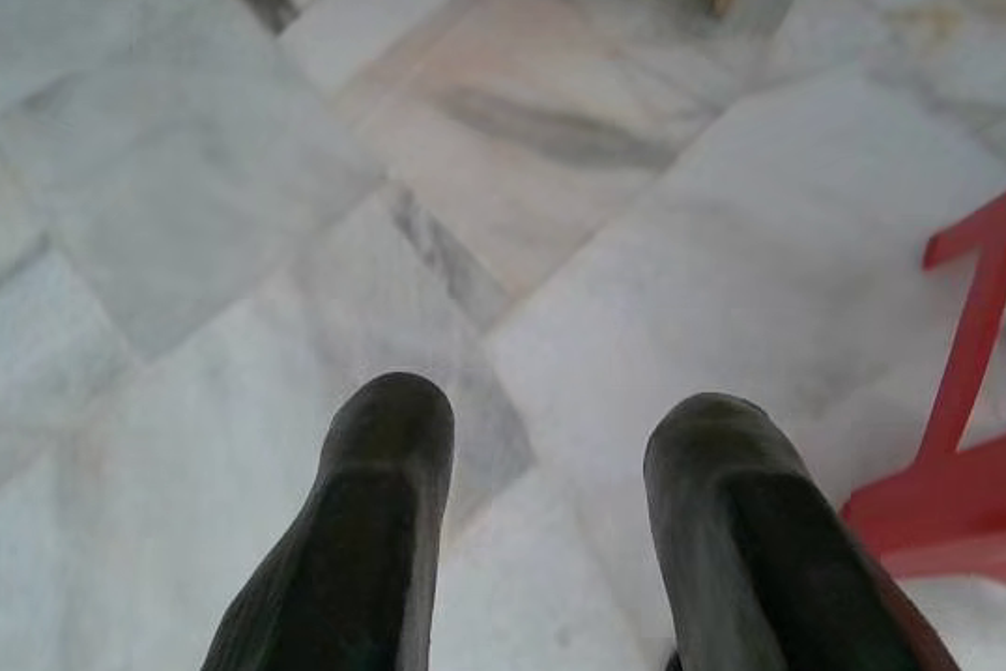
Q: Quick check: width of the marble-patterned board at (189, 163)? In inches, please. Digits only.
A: 12.7
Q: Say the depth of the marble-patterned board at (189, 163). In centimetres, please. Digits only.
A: 83.3
